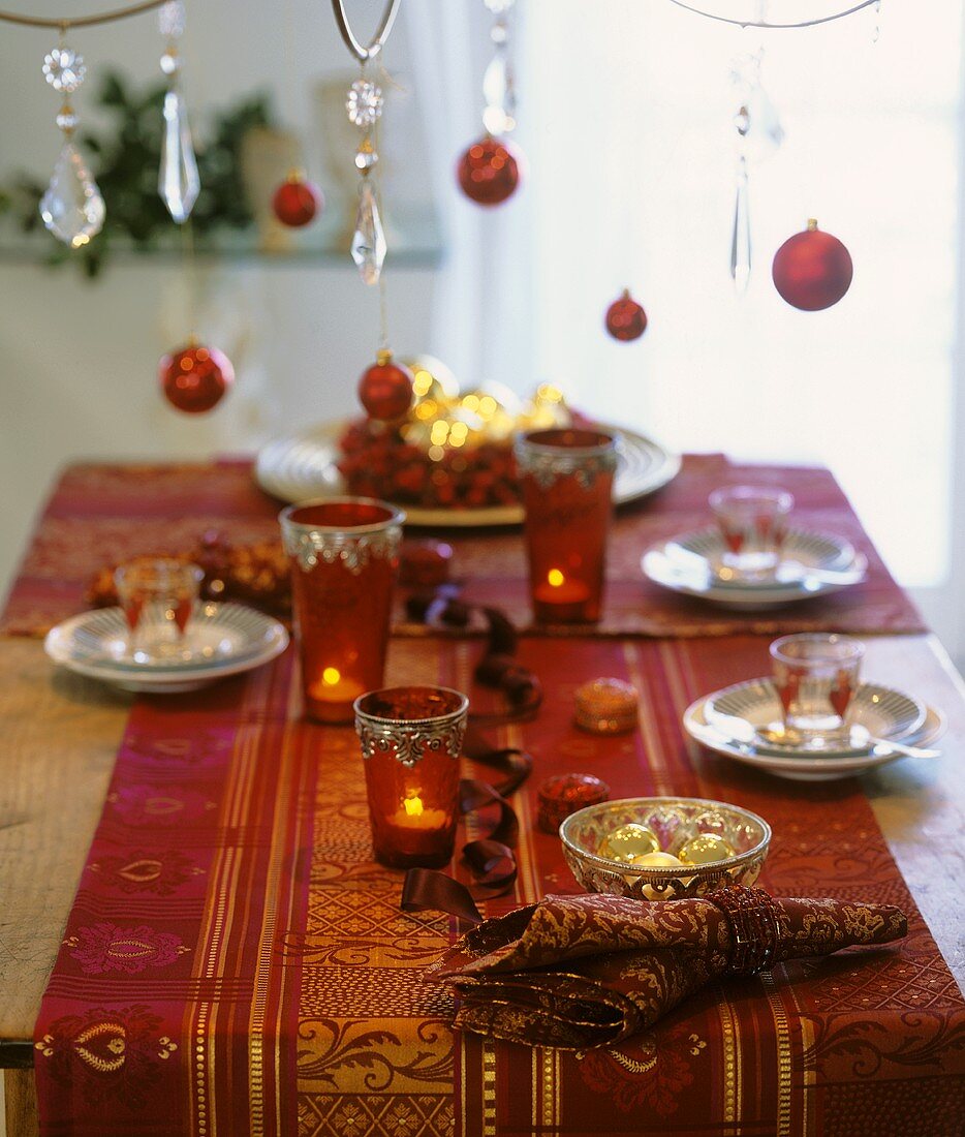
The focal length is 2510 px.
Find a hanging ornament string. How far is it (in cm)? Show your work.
Pixel: (69, 170)
Edges: (63, 24), (76, 247)
Apparent size = √((76 - 63)² + (247 - 24)²) = 223 px
Real size ≈ 15.0 cm
Distance = focal length × real size / apparent size = 2510 × 15.0 / 223 = 168.8 cm
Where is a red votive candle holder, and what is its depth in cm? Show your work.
Pixel: (342, 597)
Edges: (338, 723), (344, 497)
Apparent size = √((344 - 338)² + (723 - 497)²) = 226 px
Real size ≈ 14.8 cm
Distance = focal length × real size / apparent size = 2510 × 14.8 / 226 = 164.4 cm
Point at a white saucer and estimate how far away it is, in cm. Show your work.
Pixel: (806, 761)
Edges: (688, 734), (931, 745)
Apparent size = √((931 - 688)² + (745 - 734)²) = 243 px
Real size ≈ 15.1 cm
Distance = focal length × real size / apparent size = 2510 × 15.1 / 243 = 156.0 cm
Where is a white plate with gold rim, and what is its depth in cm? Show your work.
Pixel: (322, 475)
Edges: (254, 472), (671, 479)
Apparent size = √((671 - 254)² + (479 - 472)²) = 417 px
Real size ≈ 36.1 cm
Distance = focal length × real size / apparent size = 2510 × 36.1 / 417 = 217.3 cm
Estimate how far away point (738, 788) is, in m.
1.557
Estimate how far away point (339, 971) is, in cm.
134.2
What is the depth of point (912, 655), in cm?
177.4
